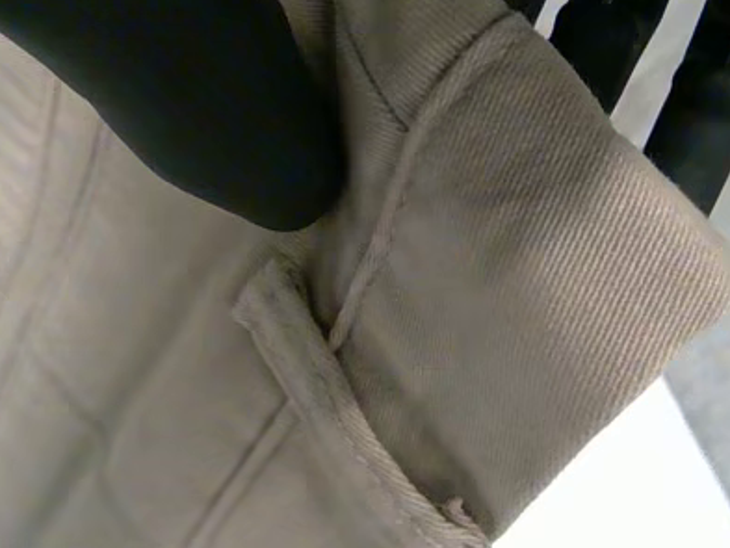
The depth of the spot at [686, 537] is 57.4 centimetres.
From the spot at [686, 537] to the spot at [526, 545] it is 20.1 centimetres.
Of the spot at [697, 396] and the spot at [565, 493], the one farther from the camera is the spot at [697, 396].
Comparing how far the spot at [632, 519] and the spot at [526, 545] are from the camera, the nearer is the spot at [526, 545].
